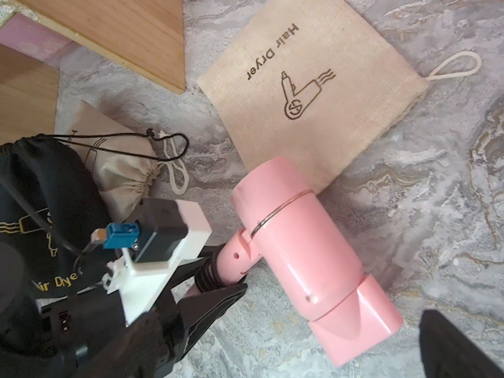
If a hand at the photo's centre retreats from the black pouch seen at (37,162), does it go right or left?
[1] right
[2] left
1
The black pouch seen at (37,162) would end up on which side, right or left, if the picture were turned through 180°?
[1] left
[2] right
2
